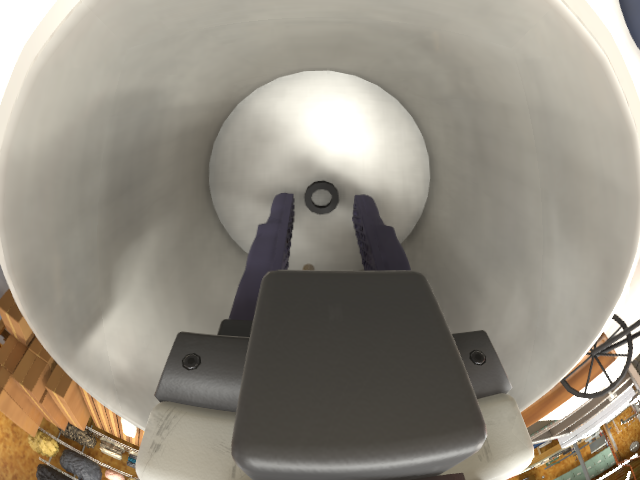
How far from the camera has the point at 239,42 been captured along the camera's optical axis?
58mm

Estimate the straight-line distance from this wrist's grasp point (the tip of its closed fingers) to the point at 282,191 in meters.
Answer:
0.029

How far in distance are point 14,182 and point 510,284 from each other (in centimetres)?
16.1

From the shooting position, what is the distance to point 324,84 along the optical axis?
0.141 m

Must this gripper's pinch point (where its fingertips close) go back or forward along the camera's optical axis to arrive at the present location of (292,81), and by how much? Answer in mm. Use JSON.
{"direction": "back", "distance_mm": 28}

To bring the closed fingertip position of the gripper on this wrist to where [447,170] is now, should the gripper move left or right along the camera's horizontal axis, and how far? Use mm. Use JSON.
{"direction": "right", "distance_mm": 69}

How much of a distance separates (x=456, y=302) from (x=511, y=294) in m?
0.037

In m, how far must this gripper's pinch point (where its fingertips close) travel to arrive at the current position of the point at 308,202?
0.013

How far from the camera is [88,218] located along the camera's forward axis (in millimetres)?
68

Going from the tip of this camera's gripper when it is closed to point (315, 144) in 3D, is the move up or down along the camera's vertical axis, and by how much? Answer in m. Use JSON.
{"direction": "up", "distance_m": 0.036}

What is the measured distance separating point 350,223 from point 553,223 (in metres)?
0.130

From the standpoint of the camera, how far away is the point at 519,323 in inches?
3.68

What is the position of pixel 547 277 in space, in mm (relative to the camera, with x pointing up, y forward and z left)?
(-14, 80, -83)

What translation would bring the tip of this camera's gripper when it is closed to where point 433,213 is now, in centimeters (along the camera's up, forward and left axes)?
(-0.3, 0.3, -7.0)

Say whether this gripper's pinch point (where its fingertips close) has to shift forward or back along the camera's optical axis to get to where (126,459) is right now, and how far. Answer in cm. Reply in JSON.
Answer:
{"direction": "forward", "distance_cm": 242.1}

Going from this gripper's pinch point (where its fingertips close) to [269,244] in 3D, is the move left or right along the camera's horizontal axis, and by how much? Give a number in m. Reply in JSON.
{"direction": "left", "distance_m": 0.023}

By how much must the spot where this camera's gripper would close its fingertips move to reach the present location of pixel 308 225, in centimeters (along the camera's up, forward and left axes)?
(-1.0, 2.1, 1.0)

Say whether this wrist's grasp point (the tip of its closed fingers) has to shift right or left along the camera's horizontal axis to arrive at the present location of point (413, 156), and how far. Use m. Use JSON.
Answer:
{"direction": "right", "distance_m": 0.056}

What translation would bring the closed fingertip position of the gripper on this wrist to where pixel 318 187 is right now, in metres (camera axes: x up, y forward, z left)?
(0.012, 0.003, 0.003)

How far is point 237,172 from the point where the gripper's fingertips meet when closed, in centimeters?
5.8
